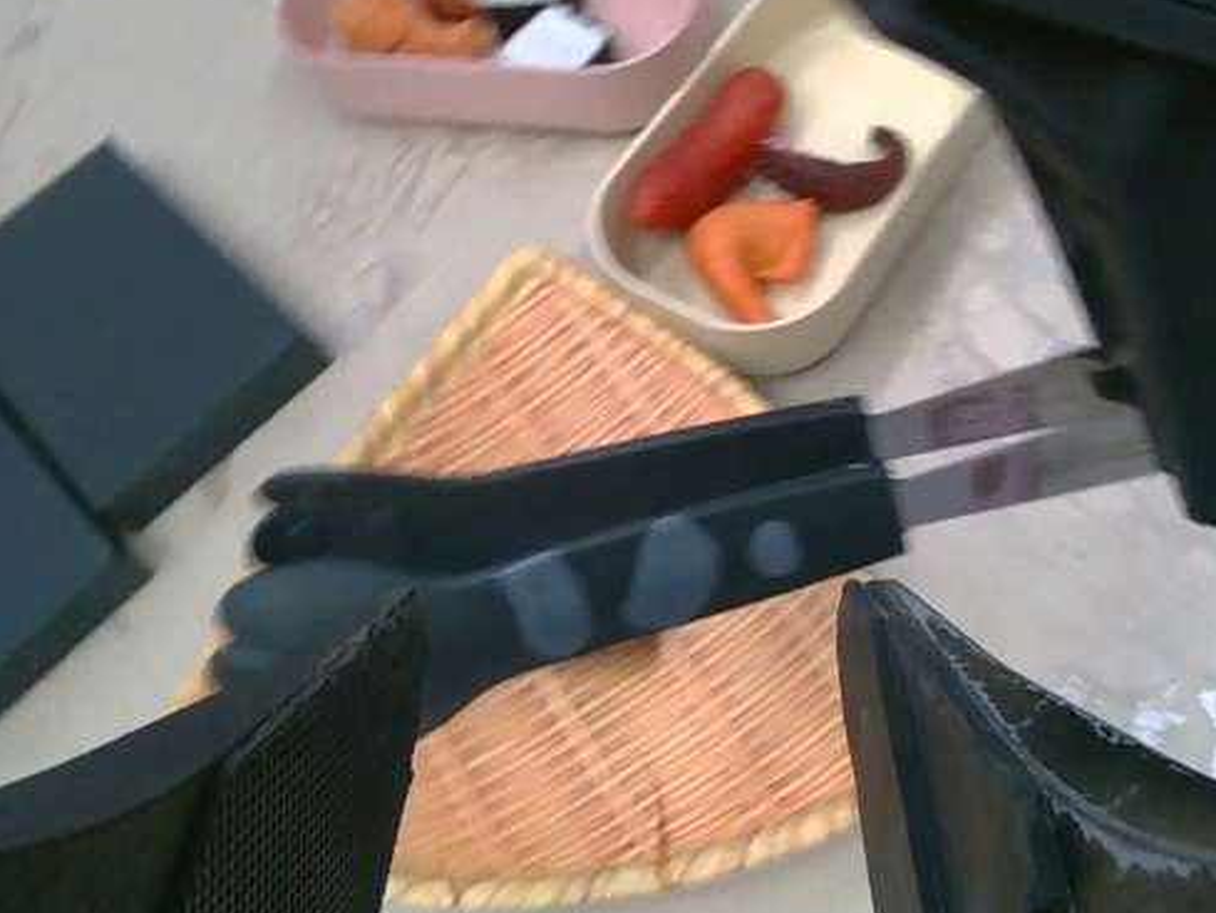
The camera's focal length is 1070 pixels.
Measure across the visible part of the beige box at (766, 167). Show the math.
True size ~ 10.9 cm
Opposite edges: (676, 94), (892, 269)
Size in pixels = sqrt((892 - 676)**2 + (269 - 94)**2) = 278 px
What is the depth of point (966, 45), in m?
0.127
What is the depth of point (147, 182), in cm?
45.5
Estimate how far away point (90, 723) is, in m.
0.374
